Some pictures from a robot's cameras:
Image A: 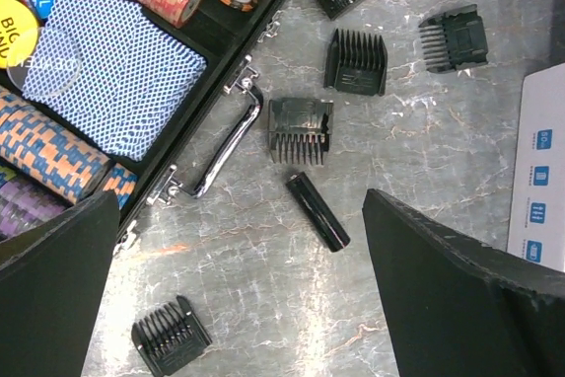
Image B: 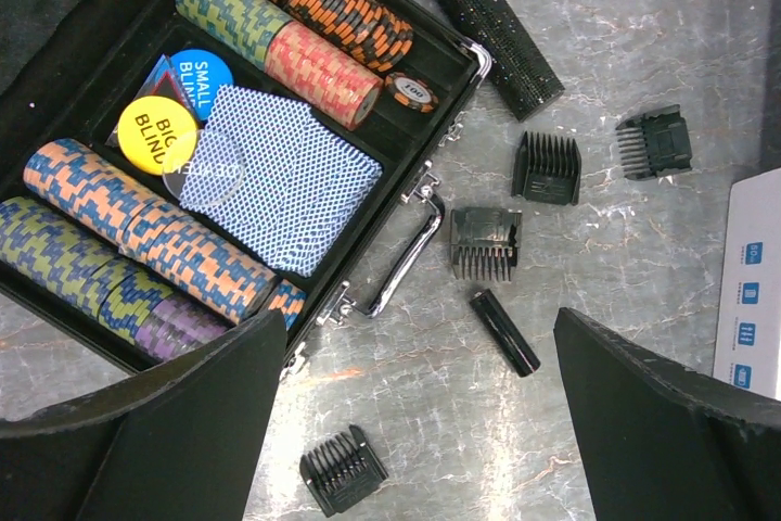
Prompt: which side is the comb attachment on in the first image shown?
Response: right

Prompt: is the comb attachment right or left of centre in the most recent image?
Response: right

